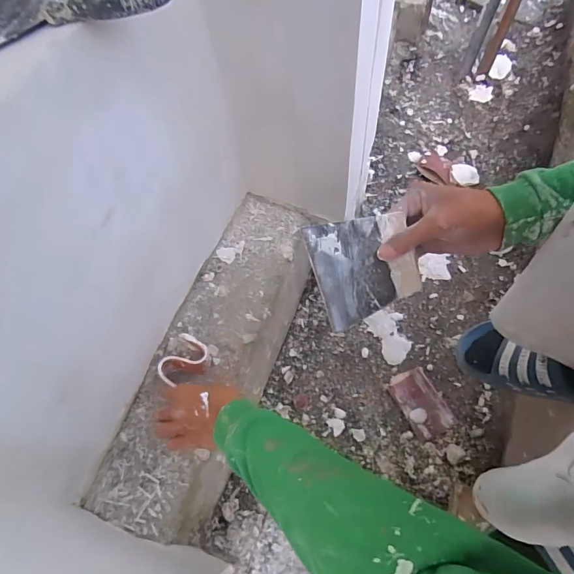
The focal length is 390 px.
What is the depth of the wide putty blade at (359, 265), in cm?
38.1
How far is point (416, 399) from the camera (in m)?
0.722
